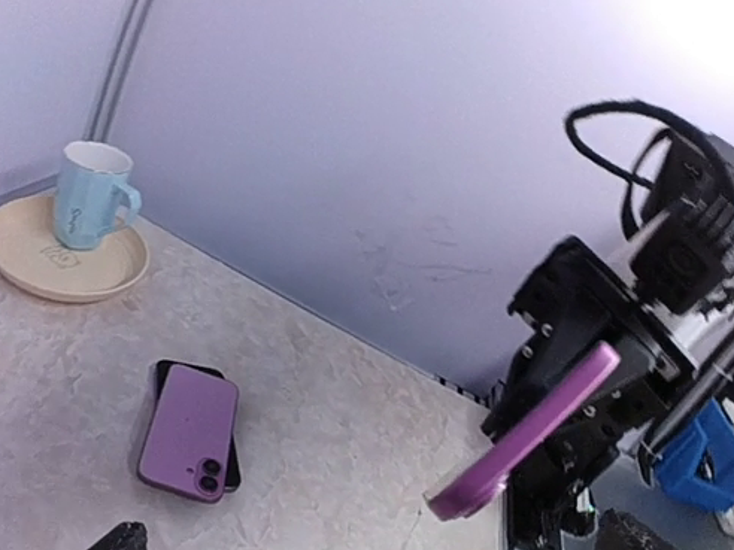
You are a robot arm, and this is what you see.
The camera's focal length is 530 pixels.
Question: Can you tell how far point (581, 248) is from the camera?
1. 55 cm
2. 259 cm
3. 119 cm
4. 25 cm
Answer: 4.

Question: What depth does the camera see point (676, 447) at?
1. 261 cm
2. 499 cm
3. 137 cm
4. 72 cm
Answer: 4.

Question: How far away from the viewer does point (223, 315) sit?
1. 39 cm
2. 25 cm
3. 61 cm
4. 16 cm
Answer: 3.

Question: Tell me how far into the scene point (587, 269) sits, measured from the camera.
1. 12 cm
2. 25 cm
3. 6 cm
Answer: 2.

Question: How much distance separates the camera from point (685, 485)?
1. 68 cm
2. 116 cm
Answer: 1.

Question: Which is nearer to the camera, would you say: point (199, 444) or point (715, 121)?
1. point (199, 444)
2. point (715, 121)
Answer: 1.

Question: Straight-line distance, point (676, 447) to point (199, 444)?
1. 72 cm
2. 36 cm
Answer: 1.

